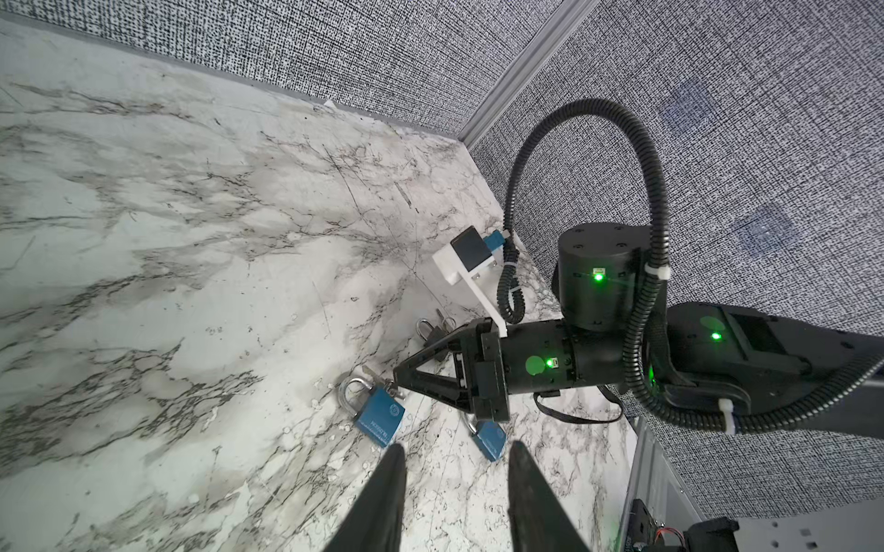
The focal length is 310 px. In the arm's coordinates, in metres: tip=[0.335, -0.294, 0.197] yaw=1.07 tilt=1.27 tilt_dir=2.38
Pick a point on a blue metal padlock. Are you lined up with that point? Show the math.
Blue metal padlock: at (379, 416)
Where the gripper would land, going straight down: (268, 520)
Error right in the image ≈ 0.061 m
Error up in the image ≈ 0.071 m
Image right, in the arm's axes = (cos(yaw), sin(yaw)) = (cos(1.07), sin(1.07)) = (0.480, 0.877)
Image up, in the arm's axes = (-sin(yaw), cos(yaw)) = (-0.877, 0.480)
Move = error right × image right + error up × image up = 0.061 × (0.480, 0.877) + 0.071 × (-0.877, 0.480) = (-0.033, 0.088) m
Goal = tip + move = (0.335, -0.294) + (-0.033, 0.088) = (0.302, -0.206) m
Distance to move = √((-0.033)² + 0.088²) = 0.094 m
Lined up (within 0.02 m)? 0.094 ≥ 0.02, so no
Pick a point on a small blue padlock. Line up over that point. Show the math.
Small blue padlock: at (486, 434)
Where the gripper would land, going straight down: (268, 520)
Error right in the image ≈ 0.194 m
Error up in the image ≈ 0.081 m
Image right, in the arm's axes = (cos(yaw), sin(yaw)) = (cos(1.07), sin(1.07)) = (0.480, 0.877)
Image up, in the arm's axes = (-sin(yaw), cos(yaw)) = (-0.877, 0.480)
Move = error right × image right + error up × image up = 0.194 × (0.480, 0.877) + 0.081 × (-0.877, 0.480) = (0.022, 0.209) m
Goal = tip + move = (0.335, -0.294) + (0.022, 0.209) = (0.357, -0.085) m
Distance to move = √(0.022² + 0.209²) = 0.210 m
Lined up before moving (within 0.02 m)? 0.210 ≥ 0.02, so no
